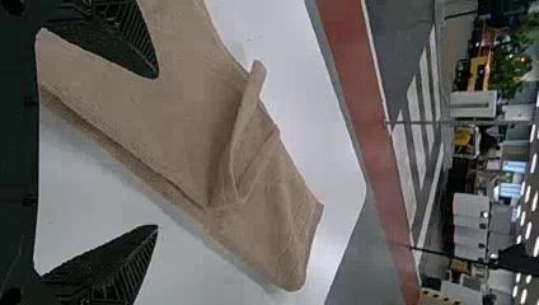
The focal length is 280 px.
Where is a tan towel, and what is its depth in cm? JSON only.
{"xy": [184, 125], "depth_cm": 26.7}
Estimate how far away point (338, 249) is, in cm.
62.1
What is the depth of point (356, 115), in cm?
264.0
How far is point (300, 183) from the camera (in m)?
0.46
